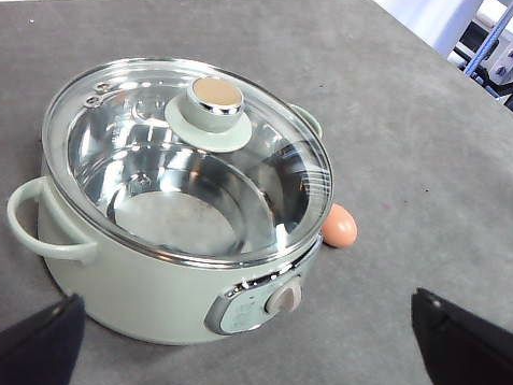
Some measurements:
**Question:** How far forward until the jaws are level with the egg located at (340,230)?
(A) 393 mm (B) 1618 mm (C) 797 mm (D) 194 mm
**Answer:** A

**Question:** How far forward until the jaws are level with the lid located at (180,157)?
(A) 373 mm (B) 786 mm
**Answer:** A

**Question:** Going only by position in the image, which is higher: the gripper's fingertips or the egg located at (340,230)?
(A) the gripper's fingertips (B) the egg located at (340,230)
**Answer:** B

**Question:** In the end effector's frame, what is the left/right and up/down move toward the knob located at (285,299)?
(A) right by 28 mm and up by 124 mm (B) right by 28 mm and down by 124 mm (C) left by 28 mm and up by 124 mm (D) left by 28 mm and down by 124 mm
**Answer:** B

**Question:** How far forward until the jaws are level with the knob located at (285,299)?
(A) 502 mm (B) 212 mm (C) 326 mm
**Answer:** B

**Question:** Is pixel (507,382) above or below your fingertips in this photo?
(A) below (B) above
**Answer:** A

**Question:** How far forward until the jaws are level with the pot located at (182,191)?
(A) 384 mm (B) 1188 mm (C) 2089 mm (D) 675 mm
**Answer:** A

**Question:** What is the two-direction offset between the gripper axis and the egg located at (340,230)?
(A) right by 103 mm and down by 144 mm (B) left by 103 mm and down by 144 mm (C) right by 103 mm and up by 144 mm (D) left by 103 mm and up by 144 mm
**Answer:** A

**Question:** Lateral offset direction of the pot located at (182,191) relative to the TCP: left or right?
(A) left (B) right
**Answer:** A

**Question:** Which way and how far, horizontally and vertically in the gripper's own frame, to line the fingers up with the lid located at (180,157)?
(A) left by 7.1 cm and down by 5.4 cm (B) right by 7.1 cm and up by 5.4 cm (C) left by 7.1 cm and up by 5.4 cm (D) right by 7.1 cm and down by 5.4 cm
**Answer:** A

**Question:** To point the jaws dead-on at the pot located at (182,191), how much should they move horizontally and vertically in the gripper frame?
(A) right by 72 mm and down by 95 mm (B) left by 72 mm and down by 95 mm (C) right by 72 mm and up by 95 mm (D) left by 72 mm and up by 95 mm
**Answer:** B

